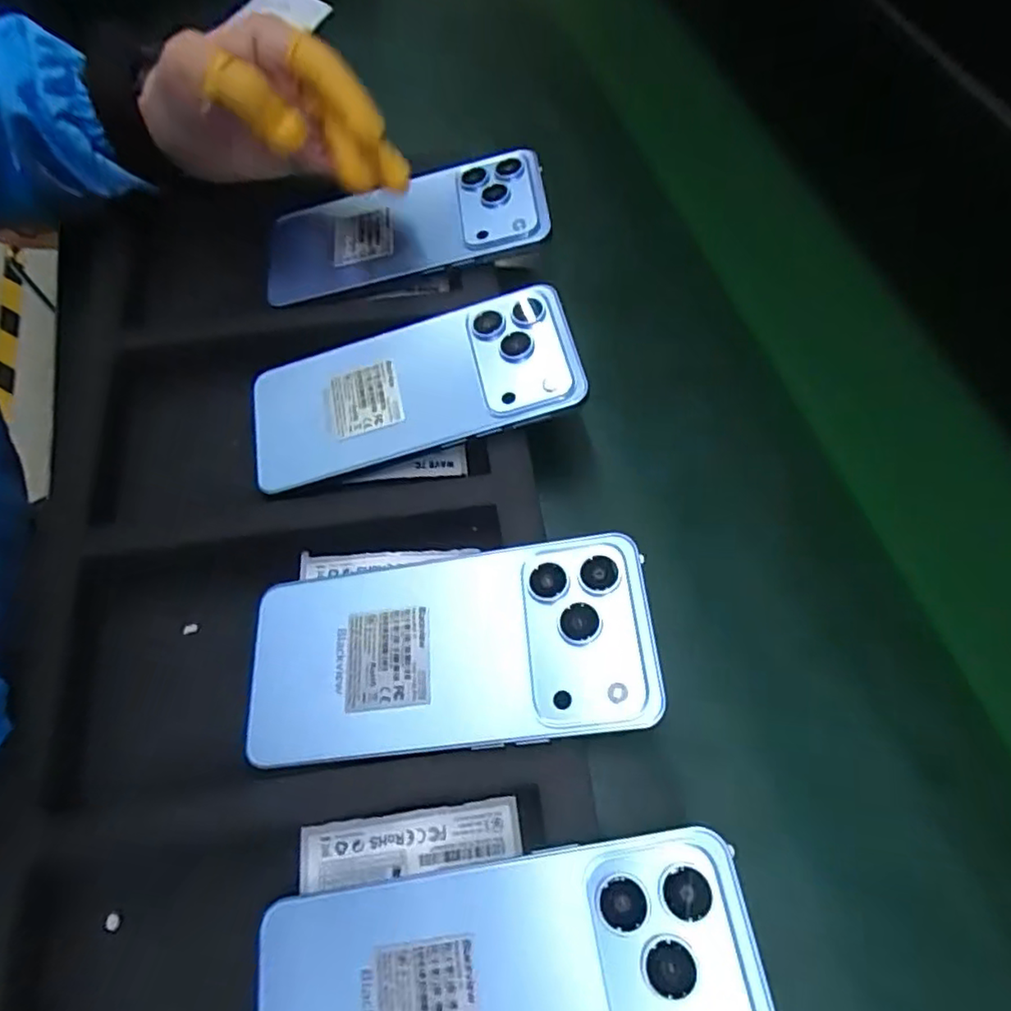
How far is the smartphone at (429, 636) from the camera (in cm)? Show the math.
Opposite edges: (251, 676), (654, 628)
Actual span parallel to the image plane ≈ 16.1 cm
Span in the image = √((654 - 251)² + (676 - 628)²) = 406 px
Focal length ≈ 630 px
Depth = focal length · actual span / span in the image = 630 · 16.1 / 406 = 25.0 cm
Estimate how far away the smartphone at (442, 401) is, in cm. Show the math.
Opposite edges: (255, 441), (575, 340)
Actual span parallel to the image plane ≈ 16.3 cm
Span in the image = √((575 - 255)² + (441 - 340)²) = 336 px
Depth = focal length · actual span / span in the image = 630 · 16.3 / 336 = 30.6 cm
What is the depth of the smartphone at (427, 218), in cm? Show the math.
Opposite edges: (268, 264), (546, 196)
Actual span parallel to the image plane ≈ 16.1 cm
Span in the image = √((546 - 268)² + (264 - 196)²) = 286 px
Depth = focal length · actual span / span in the image = 630 · 16.1 / 286 = 35.5 cm
